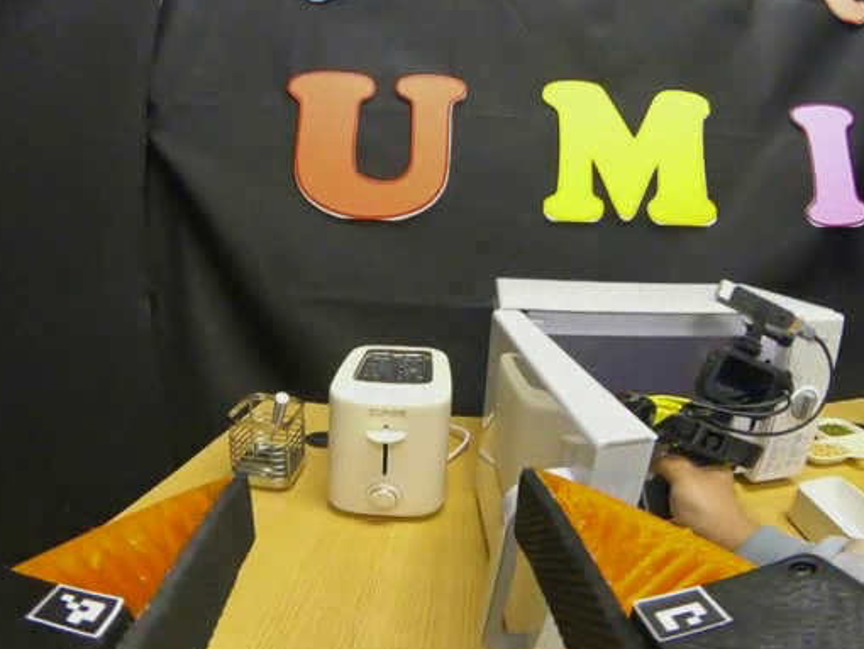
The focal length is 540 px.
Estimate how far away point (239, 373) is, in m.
0.896
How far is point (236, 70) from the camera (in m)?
0.882
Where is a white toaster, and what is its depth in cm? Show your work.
Position in the image: (388, 404)
Endpoints: (327, 431), (448, 431)
Size in pixels = 448 - 327 = 121 px
True size: about 11.2 cm
Depth = focal length * true size / size in pixels = 540 * 11.2 / 121 = 50.0 cm
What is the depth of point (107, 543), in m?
0.090
